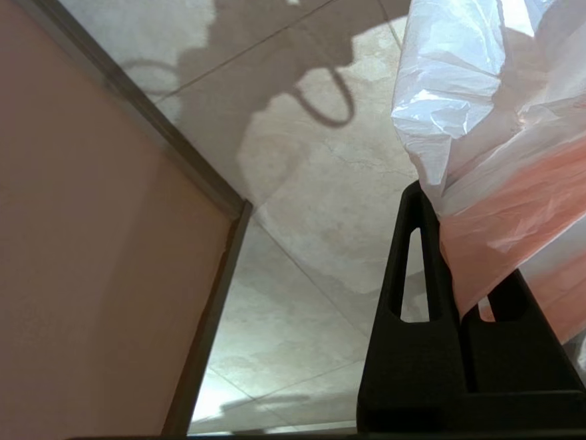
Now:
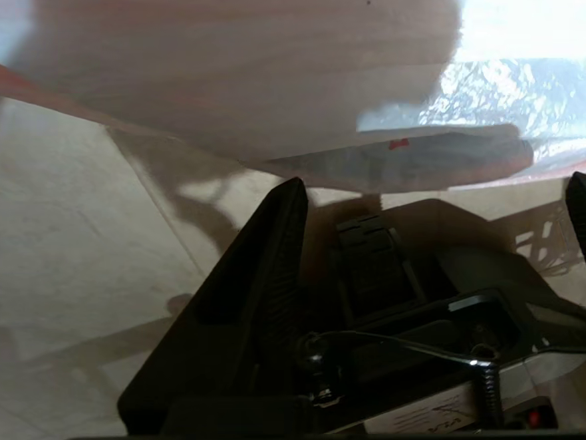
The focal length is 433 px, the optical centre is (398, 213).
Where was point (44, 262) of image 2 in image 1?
[388, 215]
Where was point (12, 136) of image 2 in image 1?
[381, 127]
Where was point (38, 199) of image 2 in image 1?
[390, 169]
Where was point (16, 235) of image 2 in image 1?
[376, 196]
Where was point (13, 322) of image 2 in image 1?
[366, 261]
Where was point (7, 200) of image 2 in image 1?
[374, 171]
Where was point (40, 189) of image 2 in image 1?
[391, 161]
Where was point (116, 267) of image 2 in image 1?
hidden
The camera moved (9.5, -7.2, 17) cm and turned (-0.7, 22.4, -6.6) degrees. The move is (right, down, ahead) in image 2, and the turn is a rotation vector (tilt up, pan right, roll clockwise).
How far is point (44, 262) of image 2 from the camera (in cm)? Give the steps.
Match in image 1: (388, 215)
Lens distortion: small
With the camera's turn undone = (388, 215) rotated by (0.7, -22.4, 6.6) degrees = (208, 198)
Disparity in x = 208 - 44 = 164 px
Pixels from centre = 208 - 398 = -190 px
Depth = (focal length * move right - pixels from centre * move ahead) / disparity = (433 * 9.5 - (-190) * 17) / 164 = (4113.5 - (-3230)) / 164 = 7343.5 / 164 = 44.8 cm
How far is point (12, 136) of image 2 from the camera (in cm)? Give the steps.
Match in image 1: (381, 127)
Lens distortion: small
With the camera's turn undone = (381, 127) rotated by (0.7, -22.4, 6.6) degrees = (211, 101)
Disparity in x = 211 - 12 = 199 px
Pixels from centre = 211 - 398 = -187 px
Depth = (focal length * move right - pixels from centre * move ahead) / disparity = (433 * 9.5 - (-187) * 17) / 199 = (4113.5 - (-3179)) / 199 = 7292.5 / 199 = 36.6 cm
